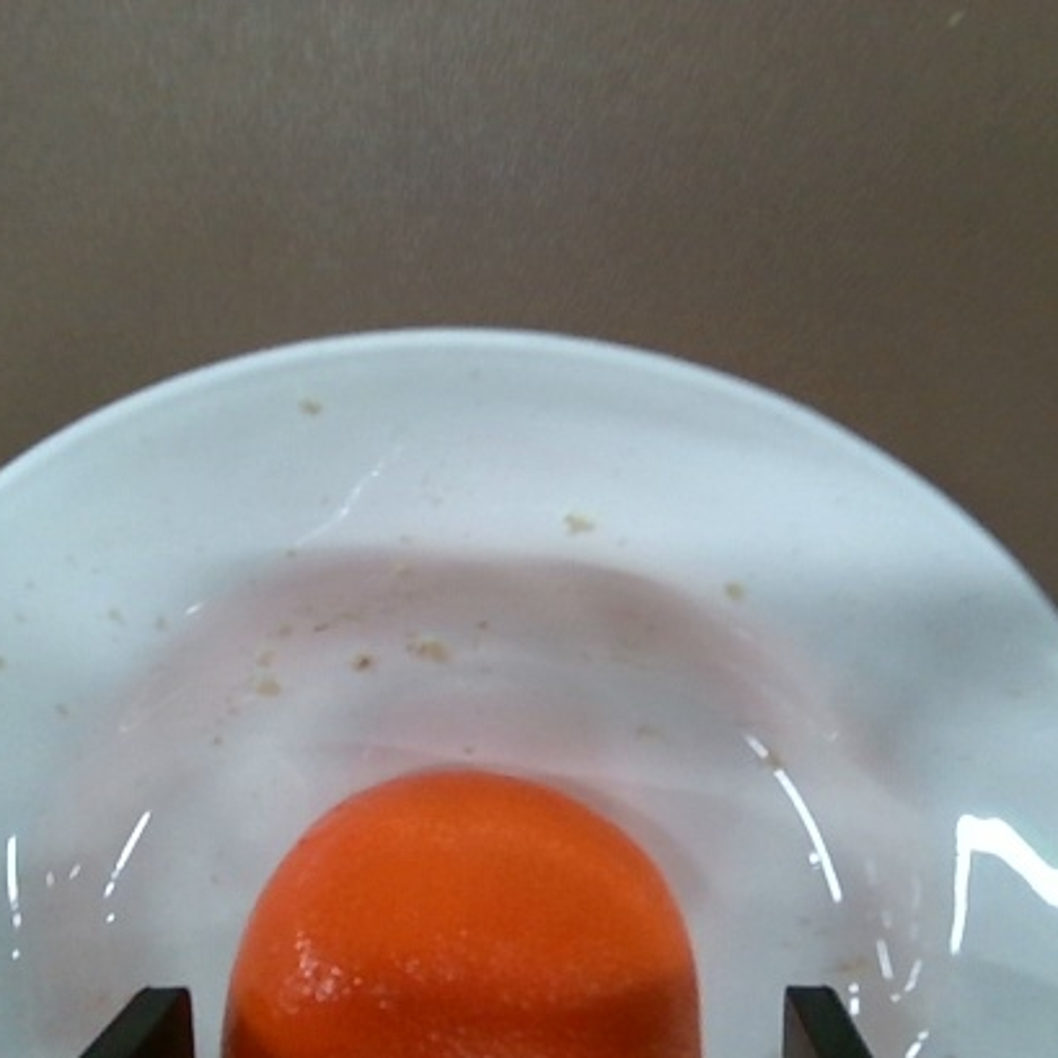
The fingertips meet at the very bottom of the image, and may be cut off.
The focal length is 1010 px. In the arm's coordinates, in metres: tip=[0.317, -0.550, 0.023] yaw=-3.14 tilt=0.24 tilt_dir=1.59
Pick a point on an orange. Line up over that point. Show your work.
Orange: at (461, 1023)
Going straight down, the gripper lands at: (491, 1010)
Error right in the image ≈ -0.001 m
Error up in the image ≈ 0.021 m
Image right, in the arm's axes = (cos(yaw), sin(yaw)) = (cos(-3.14), sin(-3.14)) = (-1.000, -0.002)
Image up, in the arm's axes = (-sin(yaw), cos(yaw)) = (0.002, -1.000)
Move = error right * image right + error up * image up = -0.001 * (-1.000, -0.002) + 0.021 * (0.002, -1.000) = (0.001, -0.021) m
Goal = tip + move = (0.317, -0.550) + (0.001, -0.021) = (0.318, -0.571) m
Length of the move = sqrt(0.001^2 + (-0.021)^2) = 0.021 m
Lined up before moving (within 0.02 m)? 0.021 >= 0.02, so no
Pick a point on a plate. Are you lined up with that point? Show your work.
Plate: at (319, 570)
Going straight down, the gripper lands at: (491, 1010)
Error right in the image ≈ -0.025 m
Error up in the image ≈ 0.070 m
Image right, in the arm's axes = (cos(yaw), sin(yaw)) = (cos(-3.14), sin(-3.14)) = (-1.000, -0.002)
Image up, in the arm's axes = (-sin(yaw), cos(yaw)) = (0.002, -1.000)
Move = error right * image right + error up * image up = -0.025 * (-1.000, -0.002) + 0.070 * (0.002, -1.000) = (0.025, -0.070) m
Goal = tip + move = (0.317, -0.550) + (0.025, -0.070) = (0.342, -0.620) m
Length of the move = sqrt(0.025^2 + (-0.070)^2) = 0.074 m
Lined up (within 0.02 m)? 0.074 >= 0.02, so no
